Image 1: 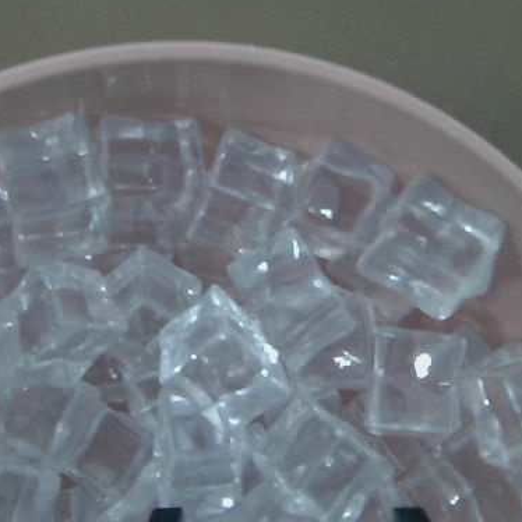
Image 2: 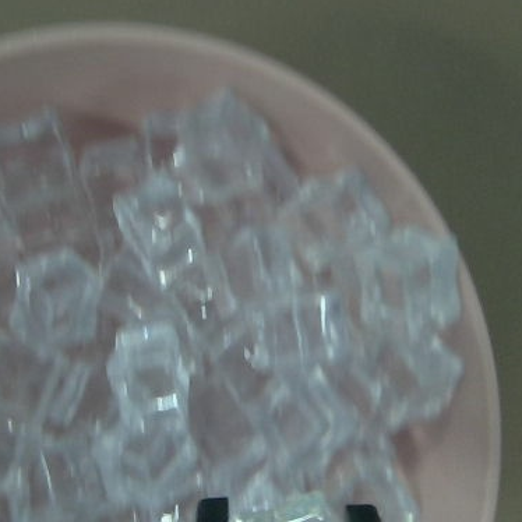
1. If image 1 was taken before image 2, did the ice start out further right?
yes
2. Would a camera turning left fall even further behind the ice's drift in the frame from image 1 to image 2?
no
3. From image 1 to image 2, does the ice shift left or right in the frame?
left
